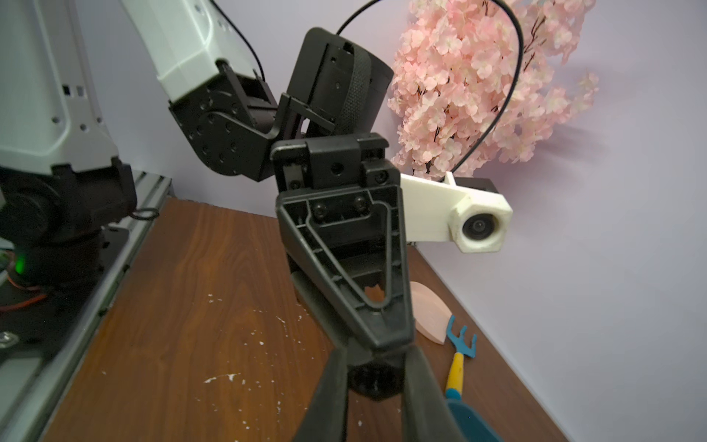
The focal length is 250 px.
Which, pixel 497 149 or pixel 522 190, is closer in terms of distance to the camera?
pixel 497 149

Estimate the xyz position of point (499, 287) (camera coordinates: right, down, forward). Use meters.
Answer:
(0.351, 0.158, 0.651)

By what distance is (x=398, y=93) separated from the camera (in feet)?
1.773

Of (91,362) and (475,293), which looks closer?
(91,362)

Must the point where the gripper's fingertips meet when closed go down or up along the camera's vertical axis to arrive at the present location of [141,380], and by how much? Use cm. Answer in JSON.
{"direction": "down", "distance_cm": 10.9}

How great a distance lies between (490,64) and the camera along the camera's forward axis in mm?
418

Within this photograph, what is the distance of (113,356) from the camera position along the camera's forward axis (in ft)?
0.908

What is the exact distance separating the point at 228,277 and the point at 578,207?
0.724m

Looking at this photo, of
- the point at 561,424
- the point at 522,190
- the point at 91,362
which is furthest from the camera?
the point at 522,190

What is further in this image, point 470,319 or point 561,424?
point 470,319

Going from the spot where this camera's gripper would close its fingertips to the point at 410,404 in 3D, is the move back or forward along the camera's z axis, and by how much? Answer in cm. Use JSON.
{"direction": "back", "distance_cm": 2.2}

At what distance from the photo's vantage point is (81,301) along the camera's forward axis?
0.994 ft

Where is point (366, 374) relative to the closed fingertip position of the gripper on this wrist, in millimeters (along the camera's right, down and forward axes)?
(-5, 6, 4)

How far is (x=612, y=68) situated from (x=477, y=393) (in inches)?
26.60

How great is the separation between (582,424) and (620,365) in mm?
131

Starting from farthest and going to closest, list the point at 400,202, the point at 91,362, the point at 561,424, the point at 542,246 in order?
the point at 542,246 → the point at 561,424 → the point at 91,362 → the point at 400,202

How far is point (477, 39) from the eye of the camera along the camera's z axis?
1.352ft

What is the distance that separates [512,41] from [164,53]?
0.479 metres

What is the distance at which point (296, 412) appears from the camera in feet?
1.007

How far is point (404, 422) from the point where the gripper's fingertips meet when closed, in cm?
1.8

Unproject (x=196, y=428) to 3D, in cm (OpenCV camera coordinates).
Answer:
(-17.5, 19.8, 25.5)

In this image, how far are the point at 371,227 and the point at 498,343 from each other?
648 mm

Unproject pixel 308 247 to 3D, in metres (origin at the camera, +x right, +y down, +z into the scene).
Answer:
(-0.027, 0.011, 0.117)

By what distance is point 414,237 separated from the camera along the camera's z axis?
6.85 inches

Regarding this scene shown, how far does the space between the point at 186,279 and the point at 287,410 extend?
0.253 meters

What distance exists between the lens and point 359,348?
0.095m

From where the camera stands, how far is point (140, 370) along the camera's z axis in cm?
27.6
